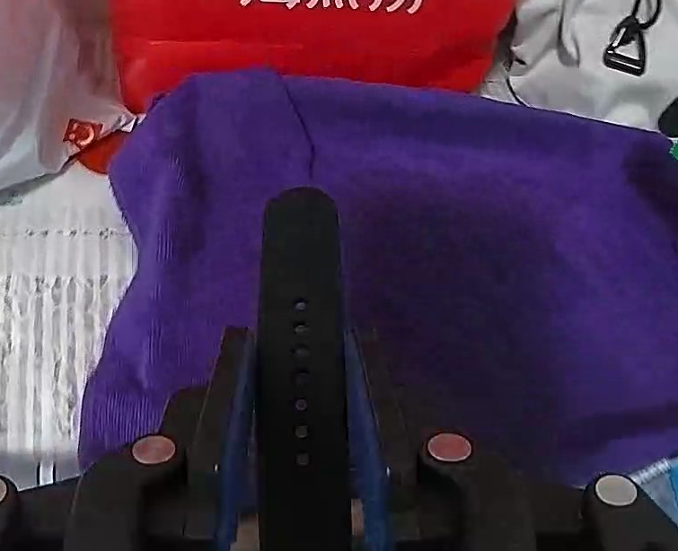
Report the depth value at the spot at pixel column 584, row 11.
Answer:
In camera coordinates, the spot at pixel column 584, row 11 has a depth of 30.8 cm.
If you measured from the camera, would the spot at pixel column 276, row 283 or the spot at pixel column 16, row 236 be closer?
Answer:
Weighing the spot at pixel column 276, row 283 against the spot at pixel column 16, row 236 for camera distance, the nearer is the spot at pixel column 276, row 283.
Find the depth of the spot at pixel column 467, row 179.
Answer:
In this image, the depth of the spot at pixel column 467, row 179 is roughly 31.5 cm.
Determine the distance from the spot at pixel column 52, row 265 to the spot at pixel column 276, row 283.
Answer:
Straight-line distance, the spot at pixel column 52, row 265 to the spot at pixel column 276, row 283: 16.0 cm.
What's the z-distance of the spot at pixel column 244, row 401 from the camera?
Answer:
The photo places the spot at pixel column 244, row 401 at a depth of 9.7 cm.
